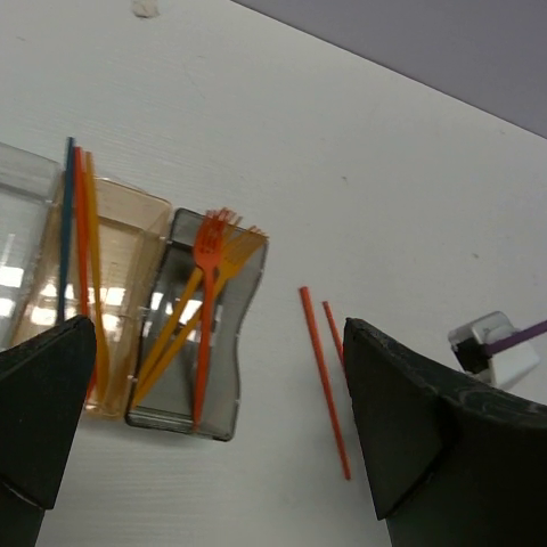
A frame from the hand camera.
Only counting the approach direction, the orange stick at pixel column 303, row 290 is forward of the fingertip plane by 0.189 metres.
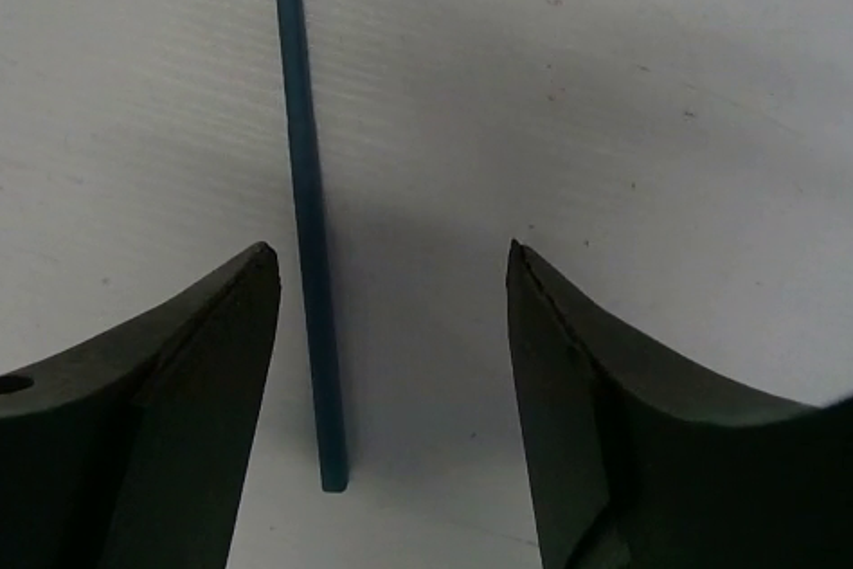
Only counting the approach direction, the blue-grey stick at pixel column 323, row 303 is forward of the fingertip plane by 0.008 metres.
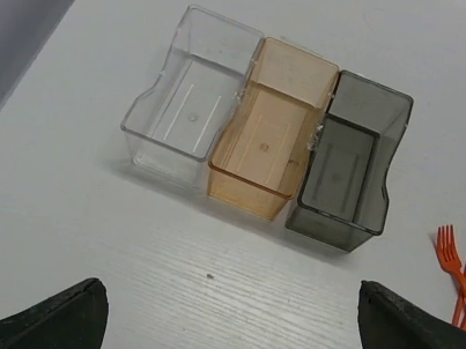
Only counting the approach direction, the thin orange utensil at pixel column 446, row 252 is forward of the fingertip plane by 0.208 metres.
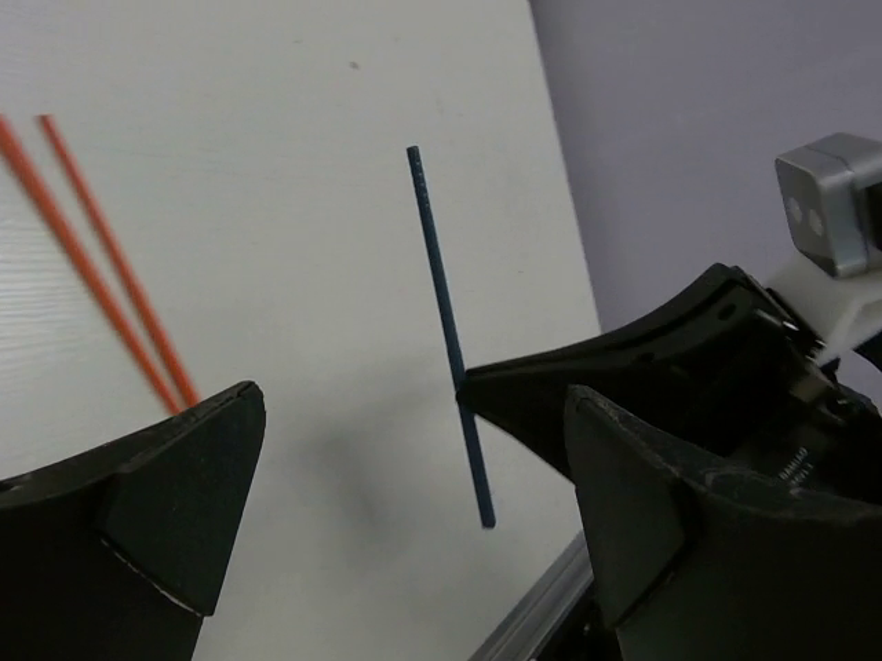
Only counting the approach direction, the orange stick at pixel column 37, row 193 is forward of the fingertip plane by 0.120 metres.
